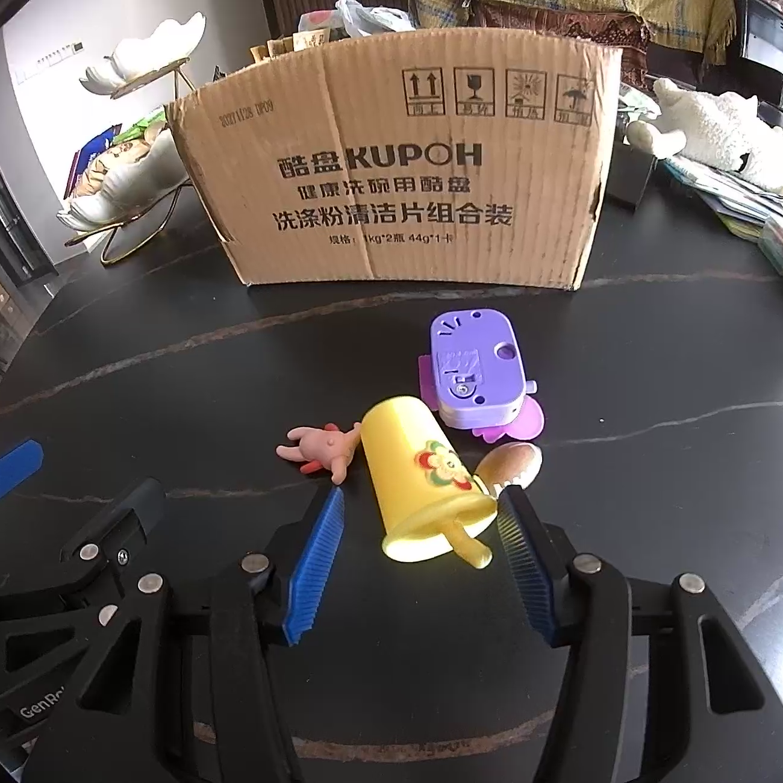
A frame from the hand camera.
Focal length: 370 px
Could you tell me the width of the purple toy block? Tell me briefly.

That'd be about 3.9 centimeters.

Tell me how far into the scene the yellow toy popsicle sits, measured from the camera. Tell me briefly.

I'd estimate 10.3 centimeters.

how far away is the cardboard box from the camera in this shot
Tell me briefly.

Approximately 15.6 centimeters.

